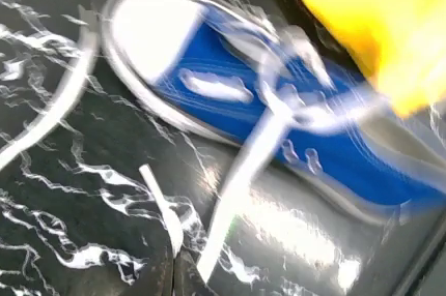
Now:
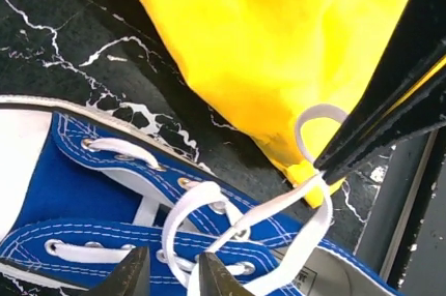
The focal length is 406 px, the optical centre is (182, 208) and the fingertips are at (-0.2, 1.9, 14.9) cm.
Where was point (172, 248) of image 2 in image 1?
[267, 82]
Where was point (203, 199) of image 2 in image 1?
[299, 49]
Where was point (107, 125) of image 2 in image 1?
[239, 20]
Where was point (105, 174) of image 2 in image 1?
[230, 42]
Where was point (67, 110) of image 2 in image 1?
[215, 6]
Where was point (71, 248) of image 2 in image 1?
[195, 76]
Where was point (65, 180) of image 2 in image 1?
[204, 43]
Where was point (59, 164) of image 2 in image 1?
[202, 34]
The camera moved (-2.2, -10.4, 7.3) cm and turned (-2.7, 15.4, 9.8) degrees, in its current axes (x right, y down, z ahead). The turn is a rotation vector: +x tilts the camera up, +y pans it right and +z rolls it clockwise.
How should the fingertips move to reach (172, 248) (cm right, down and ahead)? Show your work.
Same point in image 1: (267, 82)
Lens distortion: small
Without the rotation = (267, 82) rotated by (2.7, -15.4, -9.8) degrees = (133, 59)
Disparity in y = 59 − 248 = -189 px
Pixels from centre = 59 − 208 = -149 px
Depth = (focal length × move down − pixels from centre × move ahead) ÷ disparity = (406 × (-10.4) − (-149) × 7.3) ÷ (-189) = (-4222.4 − (-1087.7)) ÷ (-189) = -3134.7 ÷ (-189) = 16.6 cm
Right of the camera = (x − centre x) × depth ÷ focal length = (172 − 182) × 16.6 ÷ 406 = -0.4 cm
Down from the camera = (y − centre y) × depth ÷ focal length = (248 − 208) × 16.6 ÷ 406 = 1.6 cm
From the fingertips = (right, down, depth) − fingertips = (-0.4, 1.6, 16.6) − (-0.2, 1.9, 14.9) = (-0.2, -0.3, 1.7) cm
Between the fingers? maybe
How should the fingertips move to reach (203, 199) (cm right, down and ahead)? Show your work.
Same point in image 1: (299, 49)
Lens distortion: small
Without the rotation = (299, 49) rotated by (2.7, -15.4, -9.8) degrees = (159, 24)
Disparity in y = 24 − 199 = -175 px
Pixels from centre = 24 − 208 = -184 px
Depth = (focal length × move down − pixels from centre × move ahead) ÷ disparity = (406 × (-10.4) − (-184) × 7.3) ÷ (-175) = (-4222.4 − (-1343.2)) ÷ (-175) = -2879.2 ÷ (-175) = 16.5 cm
Right of the camera = (x − centre x) × depth ÷ focal length = (203 − 182) × 16.5 ÷ 406 = 0.9 cm
Down from the camera = (y − centre y) × depth ÷ focal length = (199 − 208) × 16.5 ÷ 406 = -0.4 cm
From the fingertips = (right, down, depth) − fingertips = (0.9, -0.4, 16.5) − (-0.2, 1.9, 14.9) = (1.1, -2.3, 1.6) cm
Between the fingers? no
